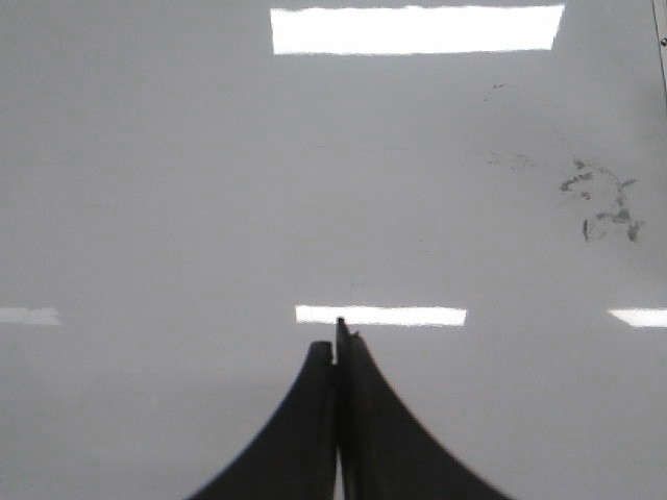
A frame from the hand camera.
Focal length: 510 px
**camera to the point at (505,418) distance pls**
32.4 cm

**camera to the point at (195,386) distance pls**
33.5 cm

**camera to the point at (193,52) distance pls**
37.8 cm

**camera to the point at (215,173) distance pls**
36.1 cm

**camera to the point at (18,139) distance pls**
37.2 cm

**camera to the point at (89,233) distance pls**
35.6 cm

